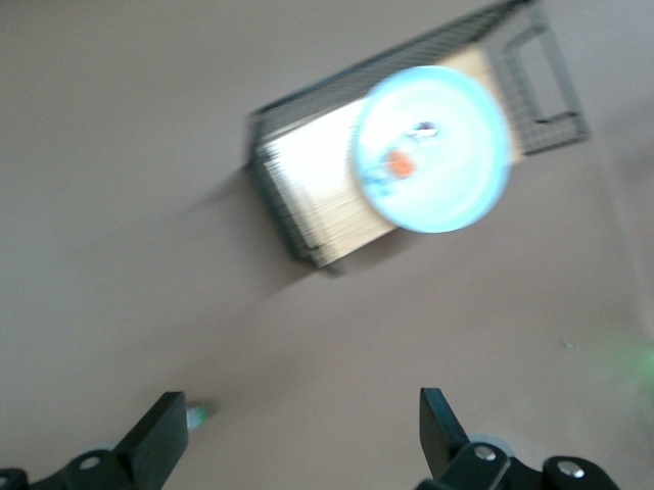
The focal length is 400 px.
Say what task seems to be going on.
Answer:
Possibly handling a plate and rack
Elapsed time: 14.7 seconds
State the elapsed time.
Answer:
The elapsed time is 14.7 seconds.
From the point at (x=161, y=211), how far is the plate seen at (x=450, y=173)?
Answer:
about 37.9 cm
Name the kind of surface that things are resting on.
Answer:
A plain, greyish-beige surface
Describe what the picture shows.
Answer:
A blurry view from above shows a light blue plate with an orange spot resting on a dark wire rack or basket, with two black gripper fingers at the bottom edge.
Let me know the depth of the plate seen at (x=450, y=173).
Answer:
about 45.2 cm
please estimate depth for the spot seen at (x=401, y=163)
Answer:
about 43.2 cm
